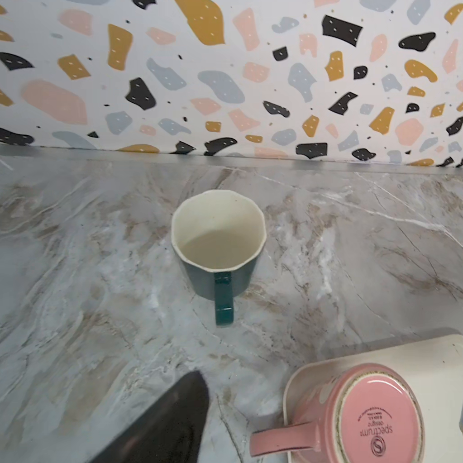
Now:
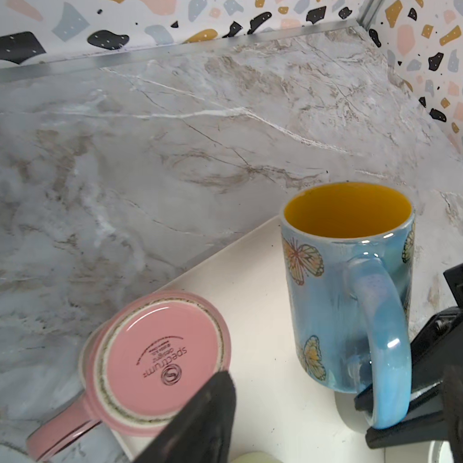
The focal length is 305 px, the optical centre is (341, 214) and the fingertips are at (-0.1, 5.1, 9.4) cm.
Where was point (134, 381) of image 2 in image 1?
[354, 434]
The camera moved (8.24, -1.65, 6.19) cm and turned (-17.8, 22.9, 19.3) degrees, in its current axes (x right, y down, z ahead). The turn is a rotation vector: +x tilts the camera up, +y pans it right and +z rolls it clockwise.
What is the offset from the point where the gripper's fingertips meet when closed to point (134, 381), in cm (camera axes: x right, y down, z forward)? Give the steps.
In image 1: (354, 434)
Lens distortion: small
With the camera's turn undone = (354, 434) rotated by (17.8, -22.9, -19.3) degrees = (287, 322)
Shift in x = 287 − 134 = 153 px
Pixels from centre = 287 − 341 = -54 px
Depth = (focal length × move right − pixels from centre × move ahead) / shift = (305 × 8.24 − (-54) × 6.19) / 153 = (2513.2 − (-334.26)) / 153 = 2847.46 / 153 = 18.6 cm
Right of the camera ≈ -12.6 cm
Down from the camera ≈ 9.5 cm
From the fingertips = (right, down, depth) − fingertips = (-12.6, 9.5, 18.6) − (-0.1, 5.1, 9.4) = (-12.5, 4.4, 9.2) cm
Between the fingers? no
